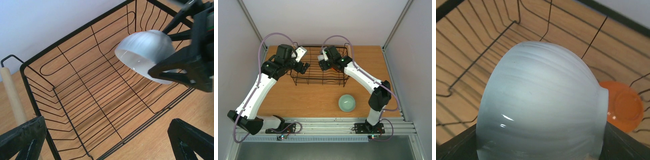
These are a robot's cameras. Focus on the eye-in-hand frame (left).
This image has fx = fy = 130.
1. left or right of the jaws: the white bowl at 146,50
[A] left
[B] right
B
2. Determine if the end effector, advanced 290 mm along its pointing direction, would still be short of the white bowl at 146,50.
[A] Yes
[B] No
B
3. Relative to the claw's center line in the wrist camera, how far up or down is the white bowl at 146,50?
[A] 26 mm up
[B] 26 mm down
A
